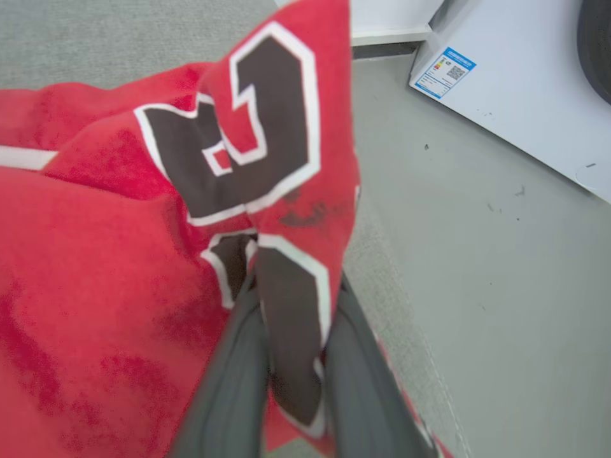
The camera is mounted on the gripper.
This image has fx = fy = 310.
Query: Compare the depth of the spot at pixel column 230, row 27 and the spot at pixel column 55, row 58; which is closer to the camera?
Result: spot at pixel column 55, row 58
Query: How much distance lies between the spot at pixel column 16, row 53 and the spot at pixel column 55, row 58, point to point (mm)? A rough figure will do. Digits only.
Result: 18
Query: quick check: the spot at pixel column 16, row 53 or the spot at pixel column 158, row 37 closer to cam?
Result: spot at pixel column 16, row 53
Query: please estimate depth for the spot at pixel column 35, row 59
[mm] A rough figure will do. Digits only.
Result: 150
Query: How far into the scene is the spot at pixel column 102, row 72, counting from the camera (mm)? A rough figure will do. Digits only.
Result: 161
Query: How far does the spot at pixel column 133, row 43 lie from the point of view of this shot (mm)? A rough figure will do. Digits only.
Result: 175
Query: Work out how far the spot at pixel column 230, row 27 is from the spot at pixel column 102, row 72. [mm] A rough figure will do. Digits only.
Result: 94
